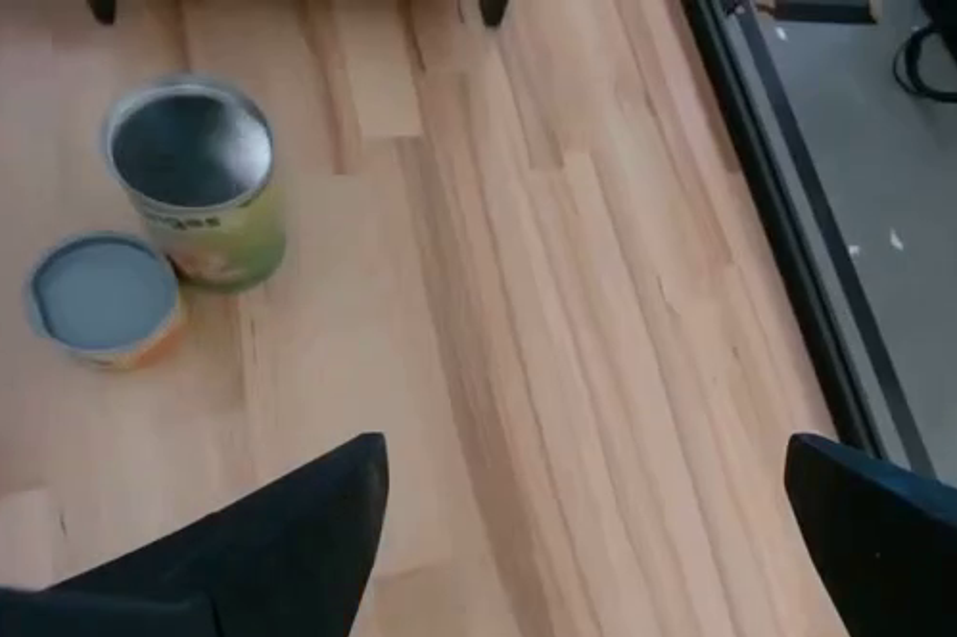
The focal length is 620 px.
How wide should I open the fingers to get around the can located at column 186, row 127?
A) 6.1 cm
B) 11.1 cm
A) 6.1 cm
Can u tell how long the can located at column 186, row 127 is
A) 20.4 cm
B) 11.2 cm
B) 11.2 cm
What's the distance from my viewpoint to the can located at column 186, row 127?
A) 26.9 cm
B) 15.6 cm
A) 26.9 cm
